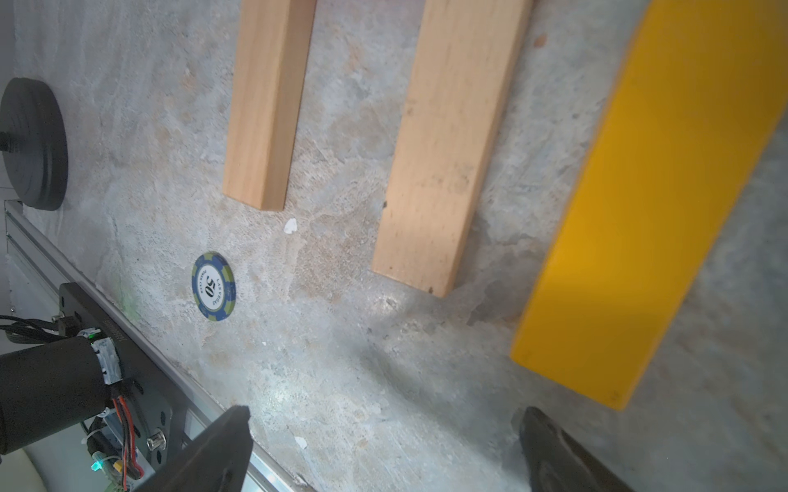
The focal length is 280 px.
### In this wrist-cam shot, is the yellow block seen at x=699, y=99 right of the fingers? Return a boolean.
true

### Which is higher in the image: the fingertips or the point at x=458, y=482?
In the image, the fingertips appear higher than the point at x=458, y=482.

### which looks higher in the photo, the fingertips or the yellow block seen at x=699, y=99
The yellow block seen at x=699, y=99 is higher in the photo.

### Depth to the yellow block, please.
The camera sees the yellow block at a depth of 2.5 inches.

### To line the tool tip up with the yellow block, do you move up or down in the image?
In the wrist camera frame, the gripper points at the yellow block by going up.

